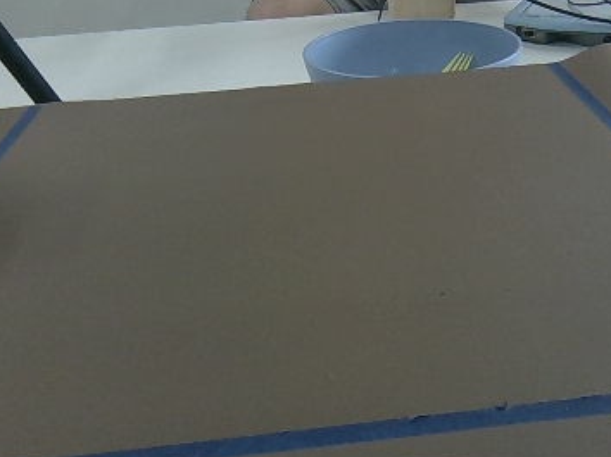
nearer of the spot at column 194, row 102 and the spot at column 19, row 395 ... the spot at column 19, row 395
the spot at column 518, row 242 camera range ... 38 cm
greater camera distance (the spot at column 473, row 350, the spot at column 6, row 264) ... the spot at column 6, row 264
